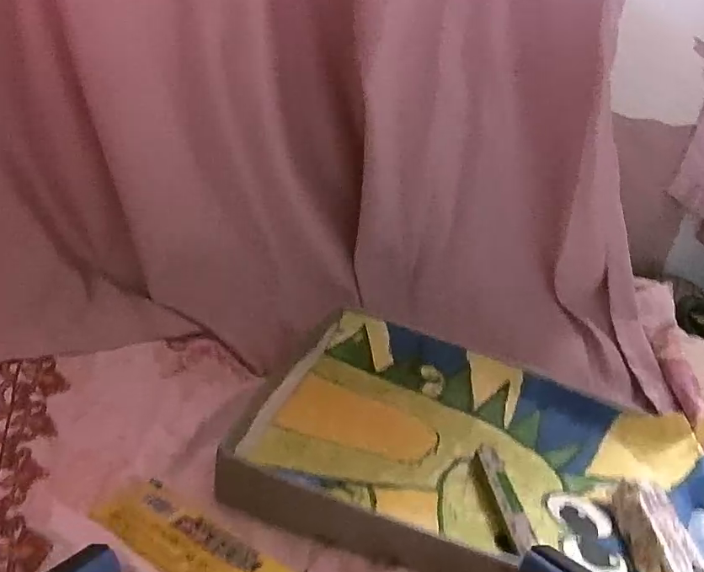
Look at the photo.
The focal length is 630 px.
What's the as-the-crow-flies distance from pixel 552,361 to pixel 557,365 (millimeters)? 6
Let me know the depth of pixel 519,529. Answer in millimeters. 360
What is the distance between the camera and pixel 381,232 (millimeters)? 610
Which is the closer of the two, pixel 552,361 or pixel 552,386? pixel 552,386
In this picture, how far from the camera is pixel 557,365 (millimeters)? 614
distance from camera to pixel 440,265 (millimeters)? 649
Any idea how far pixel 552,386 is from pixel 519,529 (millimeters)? 201
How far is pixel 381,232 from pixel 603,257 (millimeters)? 239
